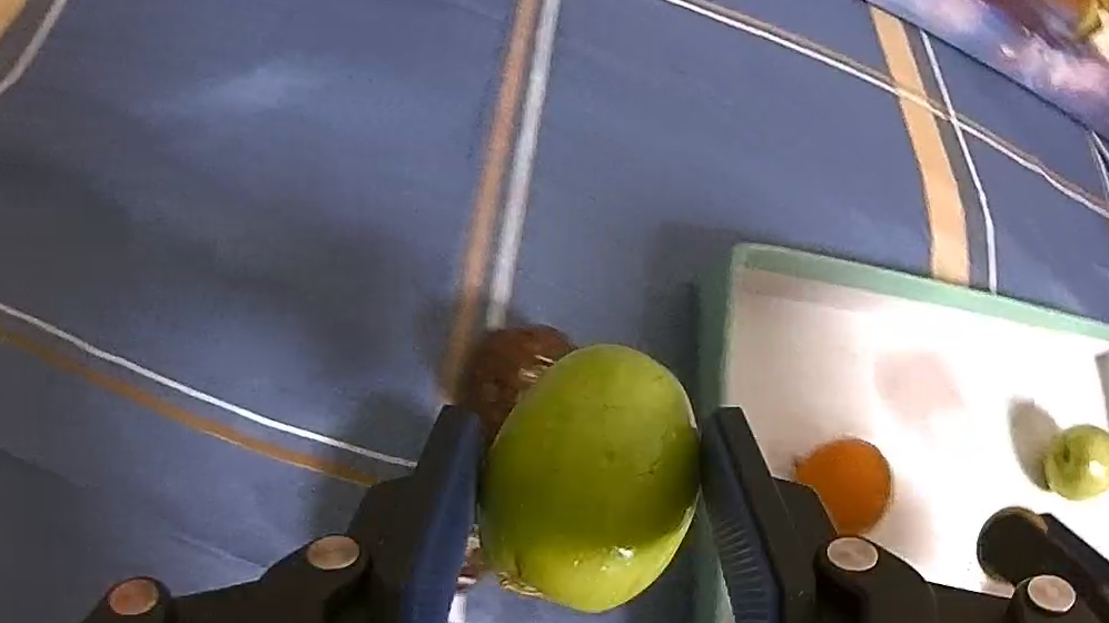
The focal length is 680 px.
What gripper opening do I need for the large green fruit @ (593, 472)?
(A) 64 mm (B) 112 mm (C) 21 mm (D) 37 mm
D
